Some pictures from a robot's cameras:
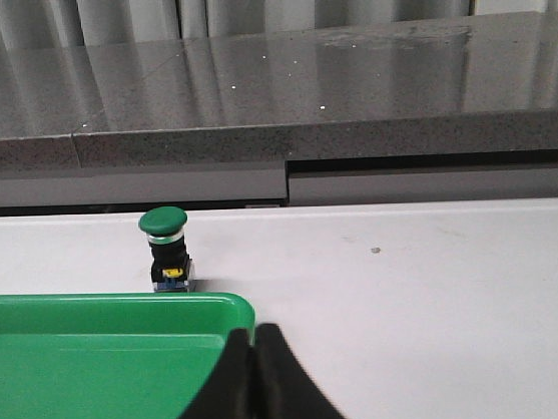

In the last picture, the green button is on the left.
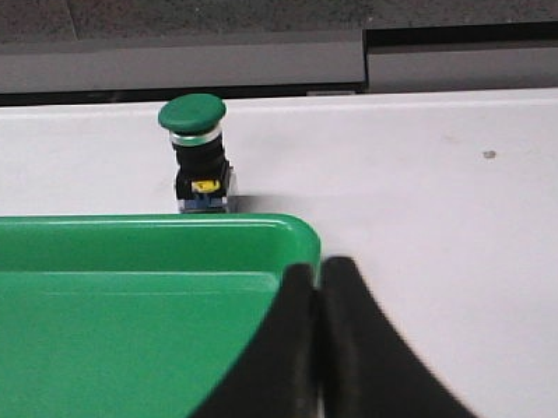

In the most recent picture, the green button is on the left.
